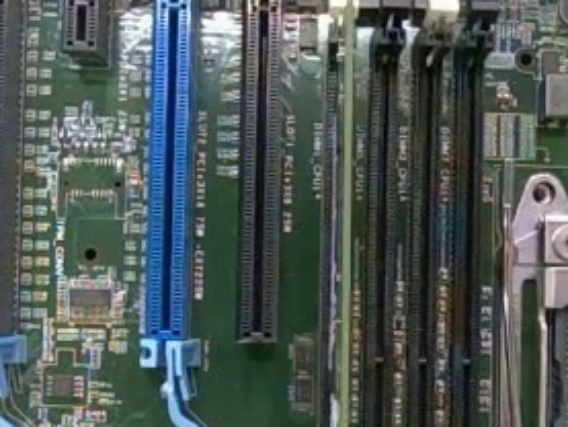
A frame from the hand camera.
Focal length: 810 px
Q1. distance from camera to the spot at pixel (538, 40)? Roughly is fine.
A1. Approx. 20 centimeters

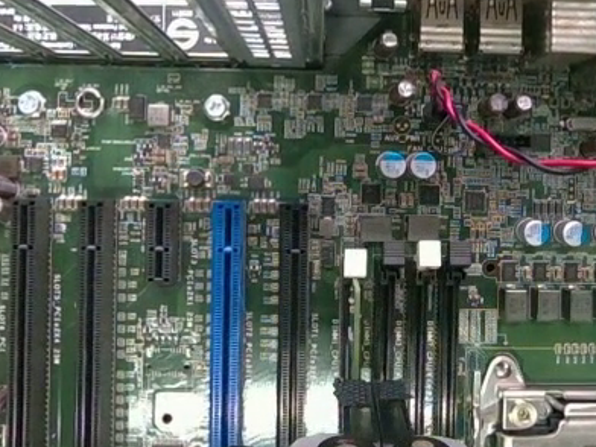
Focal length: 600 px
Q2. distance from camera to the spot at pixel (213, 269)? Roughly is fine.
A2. Approx. 19 centimeters

